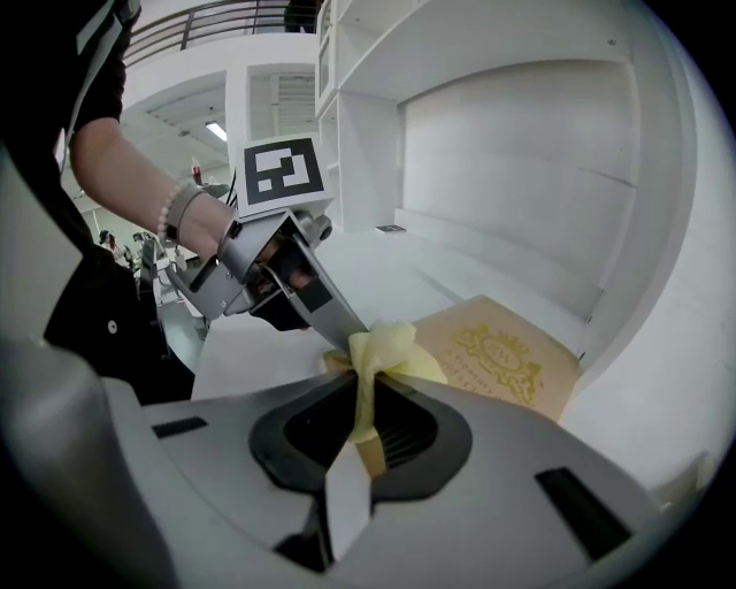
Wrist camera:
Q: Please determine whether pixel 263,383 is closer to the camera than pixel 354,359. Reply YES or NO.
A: NO
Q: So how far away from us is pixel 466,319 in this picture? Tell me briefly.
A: 18.4 cm.
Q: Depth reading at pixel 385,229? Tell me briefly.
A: Approximately 64.3 cm.
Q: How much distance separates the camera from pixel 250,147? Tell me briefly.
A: It's 8.3 cm away.
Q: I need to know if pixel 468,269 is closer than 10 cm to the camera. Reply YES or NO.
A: NO
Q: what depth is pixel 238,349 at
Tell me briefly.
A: Its depth is about 18.5 cm.
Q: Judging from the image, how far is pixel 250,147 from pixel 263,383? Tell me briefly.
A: Roughly 20.7 cm.
